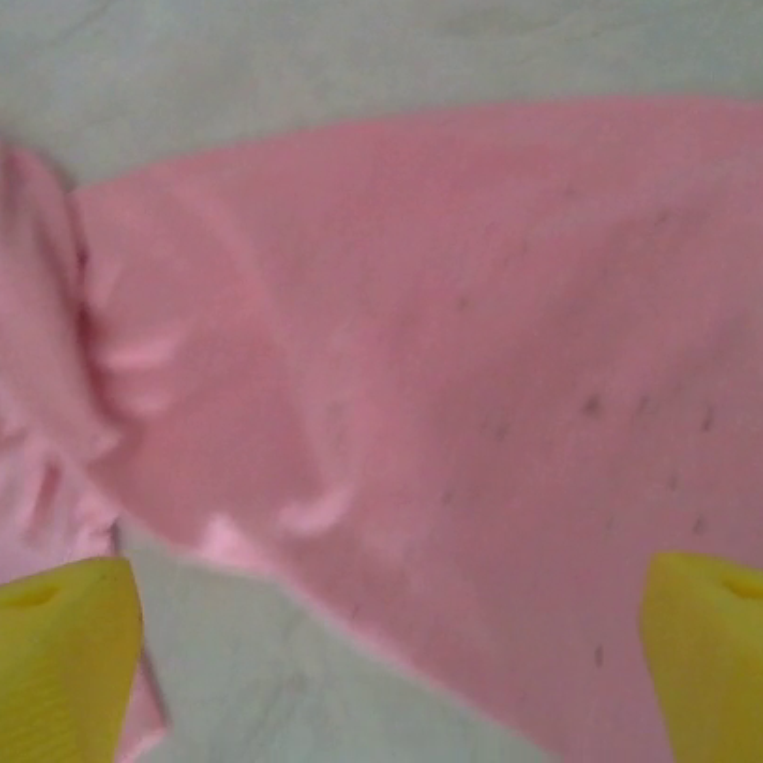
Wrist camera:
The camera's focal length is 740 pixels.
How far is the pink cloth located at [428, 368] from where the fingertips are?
The pink cloth located at [428, 368] sits 16.7 centimeters from the gripper's fingertips.

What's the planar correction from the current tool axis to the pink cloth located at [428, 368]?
The alignment correction needed for the pink cloth located at [428, 368] in gripper coordinates is 1.6 centimeters right and 5.8 centimeters down.

